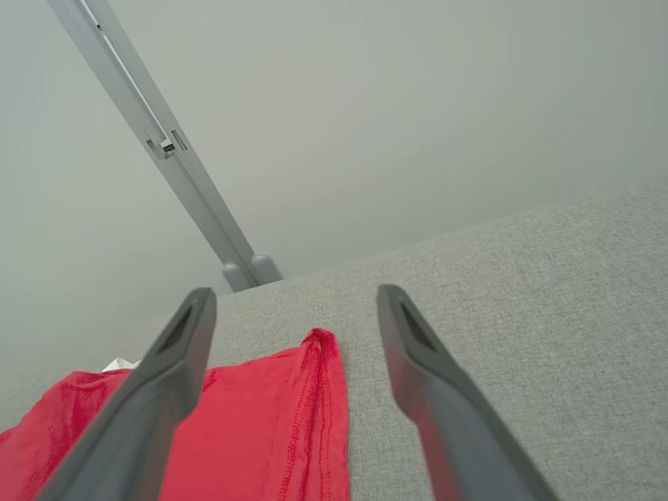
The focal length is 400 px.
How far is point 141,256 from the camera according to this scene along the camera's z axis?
776mm

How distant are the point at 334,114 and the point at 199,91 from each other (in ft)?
0.67

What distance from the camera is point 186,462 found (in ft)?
0.91

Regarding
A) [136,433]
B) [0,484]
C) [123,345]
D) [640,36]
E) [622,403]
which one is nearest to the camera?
[136,433]

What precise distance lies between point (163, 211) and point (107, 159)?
5.06 inches

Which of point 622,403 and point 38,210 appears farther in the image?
point 38,210

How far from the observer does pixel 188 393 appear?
0.08 meters

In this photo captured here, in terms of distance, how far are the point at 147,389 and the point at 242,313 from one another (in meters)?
0.35

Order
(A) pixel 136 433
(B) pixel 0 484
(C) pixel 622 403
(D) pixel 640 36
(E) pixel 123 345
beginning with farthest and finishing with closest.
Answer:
1. (D) pixel 640 36
2. (E) pixel 123 345
3. (B) pixel 0 484
4. (C) pixel 622 403
5. (A) pixel 136 433

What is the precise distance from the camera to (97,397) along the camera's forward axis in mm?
300

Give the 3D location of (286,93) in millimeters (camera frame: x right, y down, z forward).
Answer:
(-70, -229, 592)

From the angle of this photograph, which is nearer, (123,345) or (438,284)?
(438,284)

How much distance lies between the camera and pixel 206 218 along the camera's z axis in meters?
0.72

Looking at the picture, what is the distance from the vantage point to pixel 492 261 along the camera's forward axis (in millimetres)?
353

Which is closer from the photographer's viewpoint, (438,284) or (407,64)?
(438,284)

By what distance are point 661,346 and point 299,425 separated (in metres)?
0.22

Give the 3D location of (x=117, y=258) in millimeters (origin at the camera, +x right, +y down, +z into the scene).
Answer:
(-443, 16, 780)

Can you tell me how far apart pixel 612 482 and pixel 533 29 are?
535mm

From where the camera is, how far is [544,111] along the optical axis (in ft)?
1.99

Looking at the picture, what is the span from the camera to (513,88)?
0.59 meters

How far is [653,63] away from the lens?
56.7cm

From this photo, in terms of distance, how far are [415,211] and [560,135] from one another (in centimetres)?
22.7

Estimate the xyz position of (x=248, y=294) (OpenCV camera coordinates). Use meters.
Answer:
(-0.099, 0.052, 0.462)
